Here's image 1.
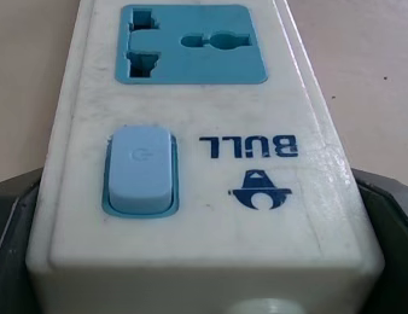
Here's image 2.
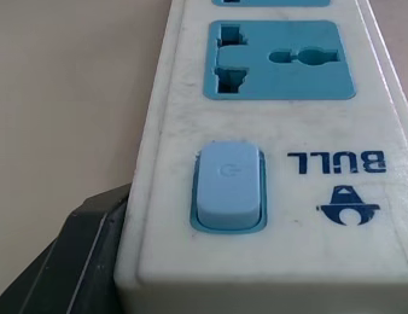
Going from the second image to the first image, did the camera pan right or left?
right
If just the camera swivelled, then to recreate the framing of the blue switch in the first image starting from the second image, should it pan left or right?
right
